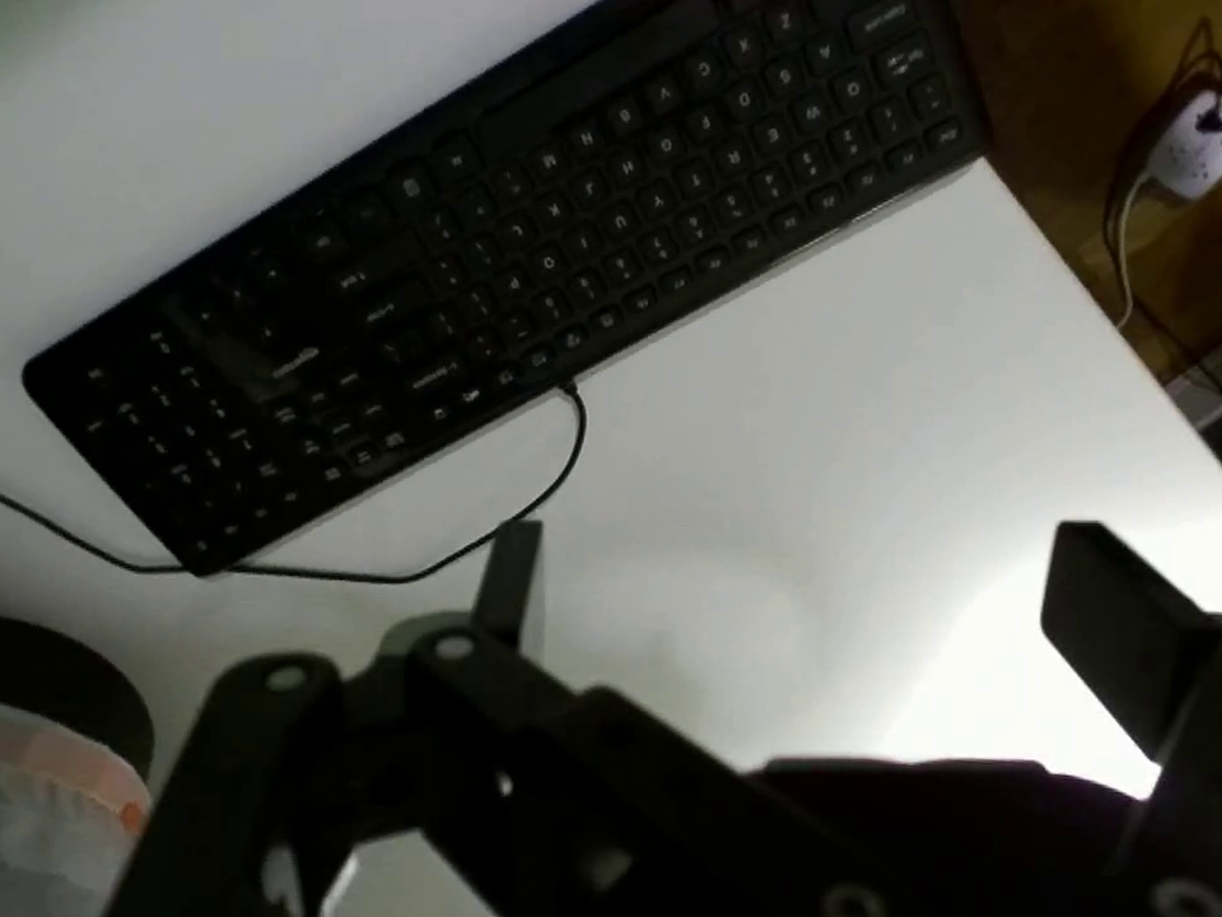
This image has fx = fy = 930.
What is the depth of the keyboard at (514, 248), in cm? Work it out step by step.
Actual size ≈ 13.5 cm
Edges: (435, 105), (582, 371)
Size in the image = √((582 - 435)² + (371 - 105)²) = 304 px
Depth = focal length × actual size / size in the image = 930 × 13.5 / 304 = 41.3 cm
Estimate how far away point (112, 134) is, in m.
0.406
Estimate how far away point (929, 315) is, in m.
0.469
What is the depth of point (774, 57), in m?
0.390
